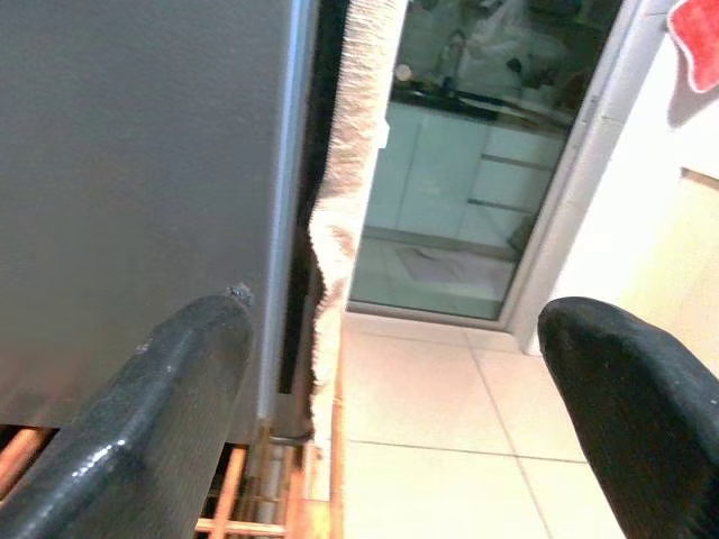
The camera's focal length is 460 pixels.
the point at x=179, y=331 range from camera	7 cm
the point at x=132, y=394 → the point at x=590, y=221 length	126 cm
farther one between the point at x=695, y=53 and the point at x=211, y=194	the point at x=695, y=53
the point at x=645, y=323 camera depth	8 cm
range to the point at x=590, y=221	116 cm
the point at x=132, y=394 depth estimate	6 cm
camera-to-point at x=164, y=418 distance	6 cm
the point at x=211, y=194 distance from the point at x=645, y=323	20 cm
